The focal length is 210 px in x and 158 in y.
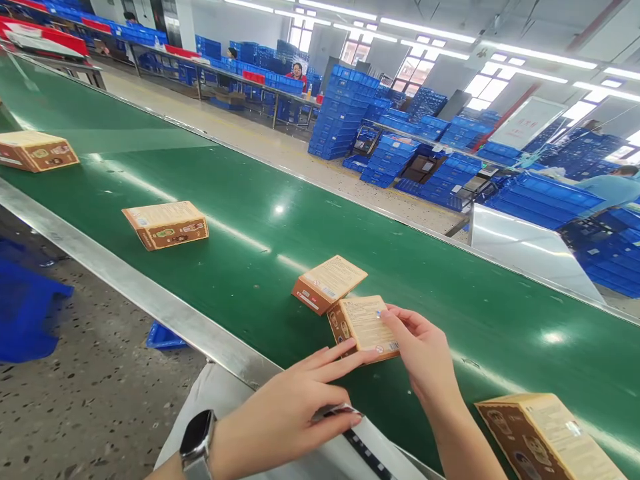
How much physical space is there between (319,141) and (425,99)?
20.121 feet

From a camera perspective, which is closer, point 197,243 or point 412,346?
point 412,346

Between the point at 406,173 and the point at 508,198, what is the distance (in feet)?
5.284

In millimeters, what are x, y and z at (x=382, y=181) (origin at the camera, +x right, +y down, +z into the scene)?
(830, -1019, 2771)

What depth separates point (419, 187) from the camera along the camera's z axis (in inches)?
118.50

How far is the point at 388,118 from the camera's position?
116.88 inches

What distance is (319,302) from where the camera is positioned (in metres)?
0.320

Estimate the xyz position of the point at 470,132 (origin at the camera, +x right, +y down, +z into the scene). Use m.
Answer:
(2.209, -2.083, 3.047)

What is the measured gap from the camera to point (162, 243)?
380mm

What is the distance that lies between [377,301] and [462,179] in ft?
10.552

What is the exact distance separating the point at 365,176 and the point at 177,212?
2.809 m

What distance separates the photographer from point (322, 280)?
32.9 cm

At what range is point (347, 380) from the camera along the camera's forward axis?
263 millimetres

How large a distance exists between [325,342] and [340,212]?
47.3 centimetres

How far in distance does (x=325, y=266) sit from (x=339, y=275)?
3.2cm

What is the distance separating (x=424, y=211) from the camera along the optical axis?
100.08 inches

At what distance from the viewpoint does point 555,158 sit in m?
7.728

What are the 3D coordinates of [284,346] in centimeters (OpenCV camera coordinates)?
(-5.1, 20.4, 30.2)

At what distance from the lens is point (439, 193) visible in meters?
2.837
